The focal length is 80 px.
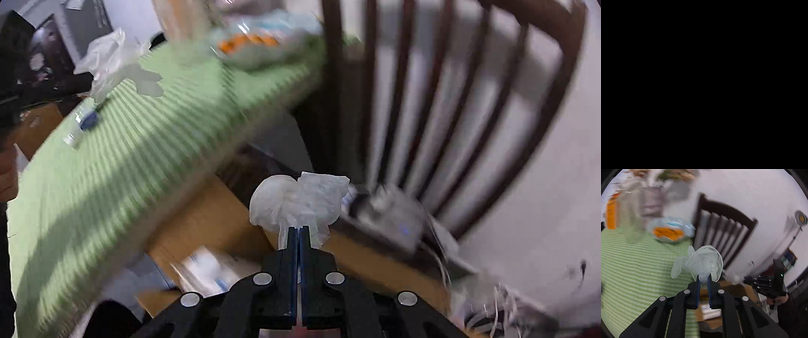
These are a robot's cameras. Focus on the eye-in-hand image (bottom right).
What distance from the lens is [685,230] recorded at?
0.368m

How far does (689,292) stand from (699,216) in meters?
0.402

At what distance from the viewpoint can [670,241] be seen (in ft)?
1.094

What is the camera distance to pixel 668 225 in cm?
35.2

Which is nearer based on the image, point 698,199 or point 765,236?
point 698,199

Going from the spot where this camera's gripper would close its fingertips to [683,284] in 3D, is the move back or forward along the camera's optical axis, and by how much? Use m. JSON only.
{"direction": "forward", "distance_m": 0.096}

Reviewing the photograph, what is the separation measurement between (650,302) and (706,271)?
0.183 metres

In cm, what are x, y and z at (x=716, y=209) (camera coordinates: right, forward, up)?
(6.9, 38.1, 25.5)

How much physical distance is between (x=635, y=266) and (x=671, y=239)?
18.5cm

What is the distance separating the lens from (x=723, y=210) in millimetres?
390

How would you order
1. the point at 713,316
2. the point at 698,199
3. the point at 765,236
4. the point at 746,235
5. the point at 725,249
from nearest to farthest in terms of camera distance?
the point at 713,316 → the point at 698,199 → the point at 746,235 → the point at 725,249 → the point at 765,236

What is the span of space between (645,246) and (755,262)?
1.345 metres

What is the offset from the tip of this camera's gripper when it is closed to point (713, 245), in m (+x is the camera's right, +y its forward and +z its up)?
(0.066, 0.418, 0.114)

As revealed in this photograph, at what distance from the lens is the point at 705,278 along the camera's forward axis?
0.109 meters

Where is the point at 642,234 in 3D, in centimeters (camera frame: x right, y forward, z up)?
(-31.2, 30.5, 11.2)

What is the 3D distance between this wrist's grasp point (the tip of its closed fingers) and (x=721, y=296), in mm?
63

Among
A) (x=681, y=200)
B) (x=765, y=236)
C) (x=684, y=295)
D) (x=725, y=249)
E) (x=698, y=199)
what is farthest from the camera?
(x=765, y=236)

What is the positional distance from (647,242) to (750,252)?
3.378ft

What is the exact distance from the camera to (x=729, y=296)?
0.068 metres

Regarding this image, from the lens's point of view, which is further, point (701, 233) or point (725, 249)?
point (725, 249)

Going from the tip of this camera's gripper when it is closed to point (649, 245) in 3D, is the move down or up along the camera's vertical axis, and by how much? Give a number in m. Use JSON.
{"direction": "up", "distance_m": 0.084}

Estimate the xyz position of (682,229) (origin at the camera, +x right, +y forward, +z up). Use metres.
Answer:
(-0.109, 0.378, 0.134)

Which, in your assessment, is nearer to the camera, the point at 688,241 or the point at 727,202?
the point at 688,241

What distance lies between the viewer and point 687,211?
1.545 feet

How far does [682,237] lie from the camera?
1.243 feet

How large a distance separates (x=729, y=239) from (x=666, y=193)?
540 millimetres

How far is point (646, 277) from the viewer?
194mm
